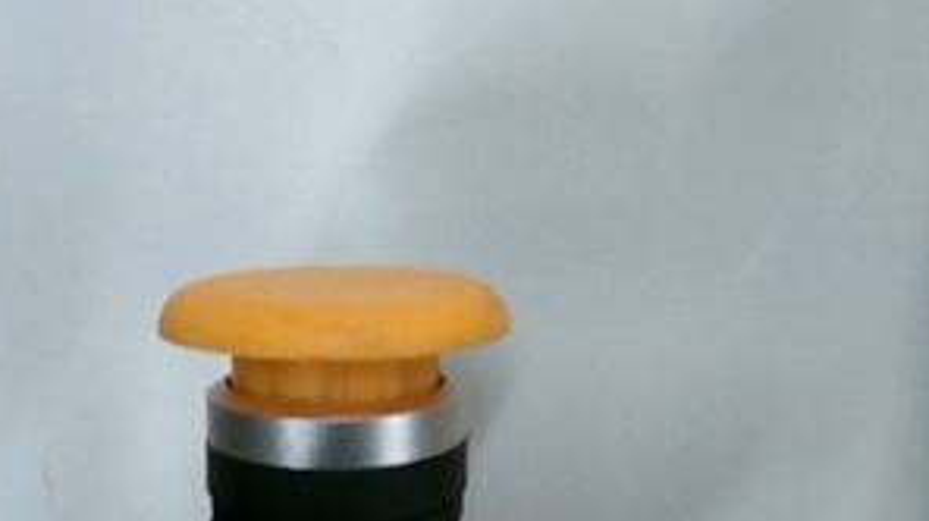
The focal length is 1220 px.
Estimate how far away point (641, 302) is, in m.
0.21
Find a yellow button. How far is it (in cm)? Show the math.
Location: (327, 340)
Opposite edges: (171, 340), (491, 340)
Size in pixels = 491 - 171 = 320 px
Physical size ~ 3.6 cm
Distance = focal length * physical size / size in pixels = 1220 * 3.6 / 320 = 13.7 cm
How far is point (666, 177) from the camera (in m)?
0.21
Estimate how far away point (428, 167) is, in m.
0.21
